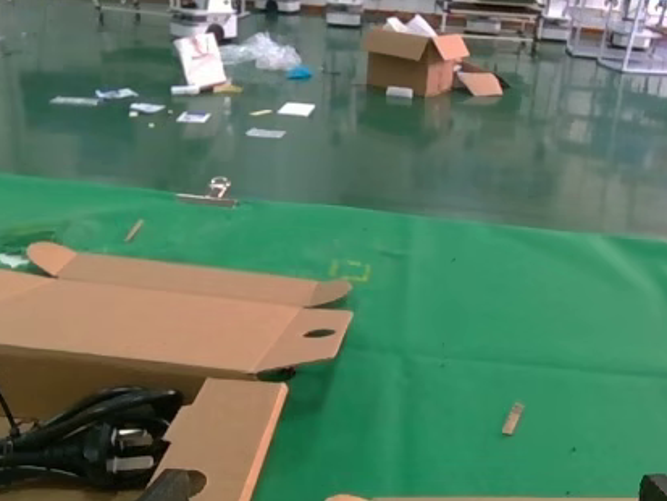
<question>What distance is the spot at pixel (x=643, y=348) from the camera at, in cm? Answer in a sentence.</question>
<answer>The scene depth at the spot at pixel (x=643, y=348) is 53.0 cm.</answer>
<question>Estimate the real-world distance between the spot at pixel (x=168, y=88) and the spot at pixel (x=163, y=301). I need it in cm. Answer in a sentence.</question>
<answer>The actual distance between the spot at pixel (x=168, y=88) and the spot at pixel (x=163, y=301) is close to 367.2 cm.</answer>
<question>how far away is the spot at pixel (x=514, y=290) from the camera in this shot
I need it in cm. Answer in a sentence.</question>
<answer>The range from the camera to the spot at pixel (x=514, y=290) is 61.1 cm.</answer>
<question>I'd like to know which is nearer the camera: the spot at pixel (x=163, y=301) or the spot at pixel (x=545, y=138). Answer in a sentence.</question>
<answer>Comparing the spot at pixel (x=163, y=301) and the spot at pixel (x=545, y=138), the smaller distance from the camera belongs to the spot at pixel (x=163, y=301).</answer>
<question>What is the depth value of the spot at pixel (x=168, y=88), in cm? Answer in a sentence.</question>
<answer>The distance between the lens and the spot at pixel (x=168, y=88) is 395.1 cm.</answer>
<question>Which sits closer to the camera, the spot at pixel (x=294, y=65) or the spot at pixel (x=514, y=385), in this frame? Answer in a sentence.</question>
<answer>Between the spot at pixel (x=294, y=65) and the spot at pixel (x=514, y=385), the lens is nearest to the spot at pixel (x=514, y=385).</answer>
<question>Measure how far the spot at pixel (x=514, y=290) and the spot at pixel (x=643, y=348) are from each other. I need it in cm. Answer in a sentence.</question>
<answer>Taking depth into account, the spot at pixel (x=514, y=290) and the spot at pixel (x=643, y=348) are 12.9 cm apart.</answer>
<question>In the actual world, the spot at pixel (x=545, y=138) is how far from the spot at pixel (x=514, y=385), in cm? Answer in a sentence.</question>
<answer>Measured in 3D, the distance from the spot at pixel (x=545, y=138) to the spot at pixel (x=514, y=385) is 325.2 cm.</answer>
